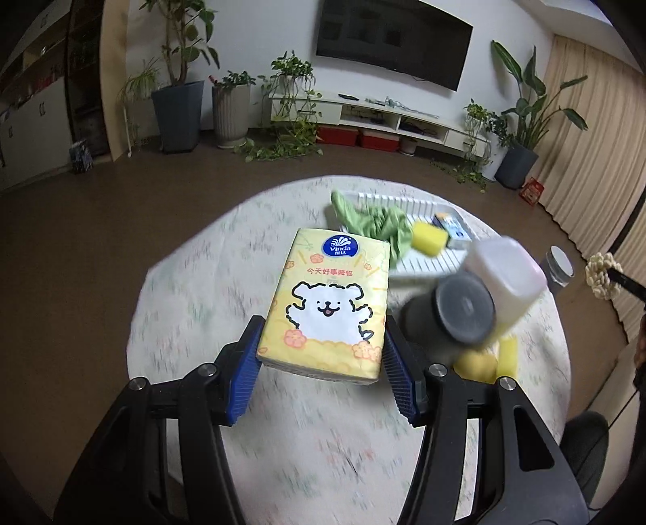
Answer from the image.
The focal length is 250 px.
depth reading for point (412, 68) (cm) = 158.3
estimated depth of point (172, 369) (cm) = 20.7
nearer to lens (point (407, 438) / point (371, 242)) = point (371, 242)
